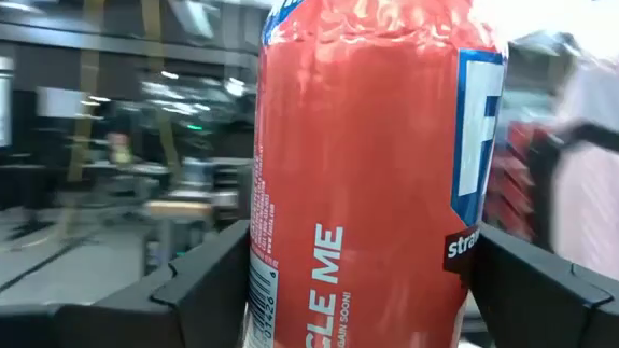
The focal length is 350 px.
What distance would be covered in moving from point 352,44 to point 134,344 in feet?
0.21

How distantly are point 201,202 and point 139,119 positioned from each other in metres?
2.27

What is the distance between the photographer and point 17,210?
3438 millimetres

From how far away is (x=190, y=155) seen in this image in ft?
11.43

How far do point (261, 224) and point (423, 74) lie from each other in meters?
0.05

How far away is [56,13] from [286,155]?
4550 millimetres

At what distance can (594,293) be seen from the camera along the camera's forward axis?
0.194ft

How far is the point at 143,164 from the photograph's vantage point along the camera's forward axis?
11.385 feet

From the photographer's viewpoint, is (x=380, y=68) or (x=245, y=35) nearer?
(x=380, y=68)

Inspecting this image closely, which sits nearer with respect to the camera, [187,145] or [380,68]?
[380,68]

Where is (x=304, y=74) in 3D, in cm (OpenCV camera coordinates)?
(-0.1, -2.2, 7.6)

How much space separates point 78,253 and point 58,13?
2.40 metres

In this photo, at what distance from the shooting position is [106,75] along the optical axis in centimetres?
352.7

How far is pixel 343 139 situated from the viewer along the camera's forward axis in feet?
0.25

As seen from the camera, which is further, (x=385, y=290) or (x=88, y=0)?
(x=88, y=0)

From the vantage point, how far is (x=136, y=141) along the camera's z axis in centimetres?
348.3

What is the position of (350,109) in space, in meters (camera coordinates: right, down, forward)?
(0.009, -0.014, 0.074)

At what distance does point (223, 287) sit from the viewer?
3.15 inches

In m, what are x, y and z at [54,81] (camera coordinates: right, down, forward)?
(-2.490, -0.905, 3.497)

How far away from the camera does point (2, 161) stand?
3419 mm

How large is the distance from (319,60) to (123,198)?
12.643 ft
